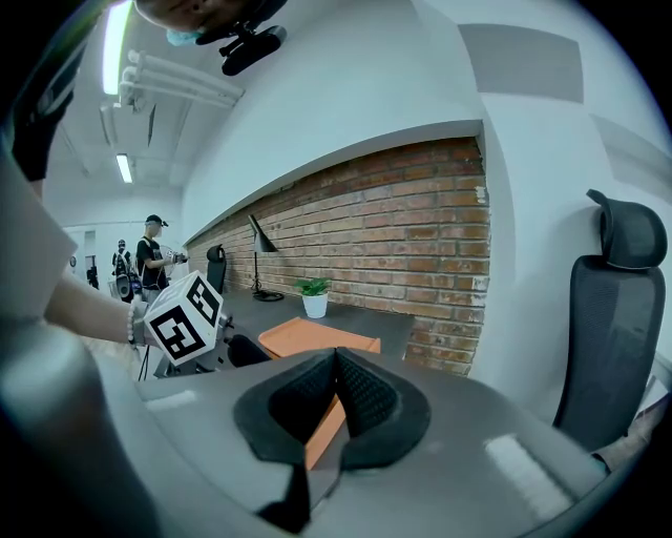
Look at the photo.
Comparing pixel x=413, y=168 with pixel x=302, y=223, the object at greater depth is pixel x=302, y=223.
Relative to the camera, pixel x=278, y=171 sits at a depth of seven hundred sixty-five millimetres.
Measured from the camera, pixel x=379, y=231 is six hundred fifty-one millimetres away.
